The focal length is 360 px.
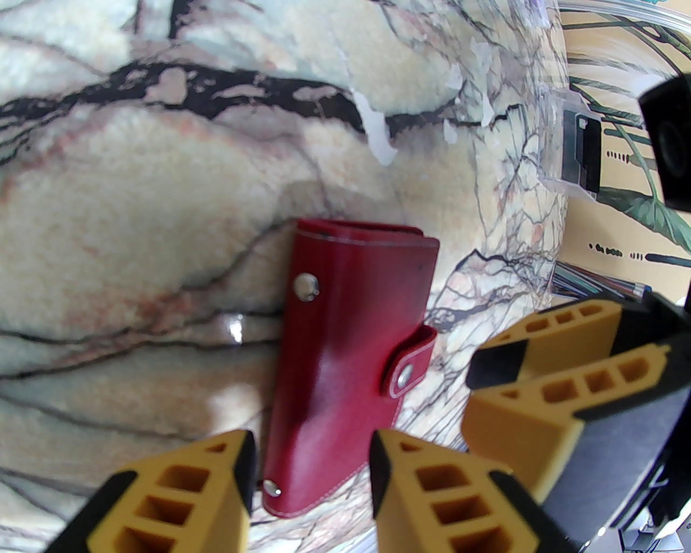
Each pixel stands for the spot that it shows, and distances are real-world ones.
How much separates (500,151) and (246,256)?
0.639 ft

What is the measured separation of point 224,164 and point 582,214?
724mm

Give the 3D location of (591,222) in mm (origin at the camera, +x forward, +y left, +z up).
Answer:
(534, -545, 83)

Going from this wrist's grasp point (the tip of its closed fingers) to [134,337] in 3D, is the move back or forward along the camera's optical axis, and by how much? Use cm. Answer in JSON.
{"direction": "back", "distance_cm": 1.8}

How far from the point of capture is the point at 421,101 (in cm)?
13.0

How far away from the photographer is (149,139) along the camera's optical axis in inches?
2.62

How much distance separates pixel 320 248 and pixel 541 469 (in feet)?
0.264

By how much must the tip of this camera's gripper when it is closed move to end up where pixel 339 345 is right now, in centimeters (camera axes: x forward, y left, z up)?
(0.5, -1.2, 2.4)

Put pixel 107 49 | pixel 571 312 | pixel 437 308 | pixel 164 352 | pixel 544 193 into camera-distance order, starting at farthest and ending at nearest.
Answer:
pixel 544 193 → pixel 437 308 → pixel 571 312 → pixel 164 352 → pixel 107 49

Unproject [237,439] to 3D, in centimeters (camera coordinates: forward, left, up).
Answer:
(8.0, 1.9, -4.3)

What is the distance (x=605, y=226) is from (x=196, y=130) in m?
0.741

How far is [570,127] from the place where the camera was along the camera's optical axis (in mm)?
275

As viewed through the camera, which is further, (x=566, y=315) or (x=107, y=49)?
(x=566, y=315)

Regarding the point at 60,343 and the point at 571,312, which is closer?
the point at 60,343

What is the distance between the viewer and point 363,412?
12.0 cm

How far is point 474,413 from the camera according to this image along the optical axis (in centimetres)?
8.7

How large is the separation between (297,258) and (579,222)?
0.706 metres

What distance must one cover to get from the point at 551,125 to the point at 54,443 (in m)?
0.428

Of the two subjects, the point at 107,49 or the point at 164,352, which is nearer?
the point at 107,49

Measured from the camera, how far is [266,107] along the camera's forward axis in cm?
8.4

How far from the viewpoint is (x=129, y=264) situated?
2.76 inches

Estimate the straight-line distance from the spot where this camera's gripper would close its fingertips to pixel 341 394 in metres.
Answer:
0.020

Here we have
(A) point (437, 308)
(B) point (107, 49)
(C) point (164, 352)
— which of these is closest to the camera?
(B) point (107, 49)

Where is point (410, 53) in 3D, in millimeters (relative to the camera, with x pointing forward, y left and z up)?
(119, -38, 83)

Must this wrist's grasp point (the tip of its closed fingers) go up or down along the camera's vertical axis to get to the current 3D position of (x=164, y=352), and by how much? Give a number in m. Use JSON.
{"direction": "up", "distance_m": 0.025}

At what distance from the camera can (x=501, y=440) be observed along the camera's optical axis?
0.076 metres

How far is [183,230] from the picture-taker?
0.077m
